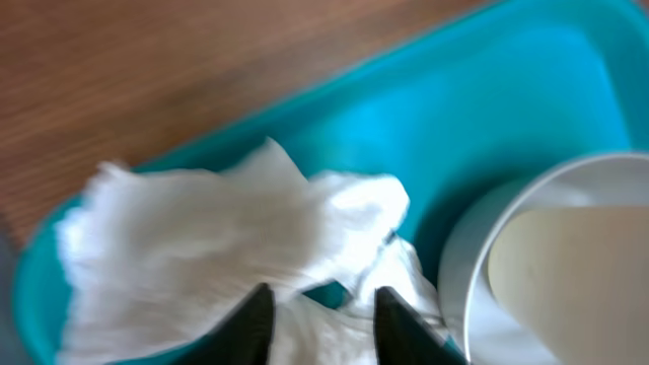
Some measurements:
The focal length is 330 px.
[request] If the image centre were the origin and the x-axis pointed left, would the bowl near [469, 274]'s x value be negative or positive?
[reply] negative
[request] Poking the crumpled white tissue near [194, 243] so it moves away from the image's vertical centre line: right or left side?
[reply] right
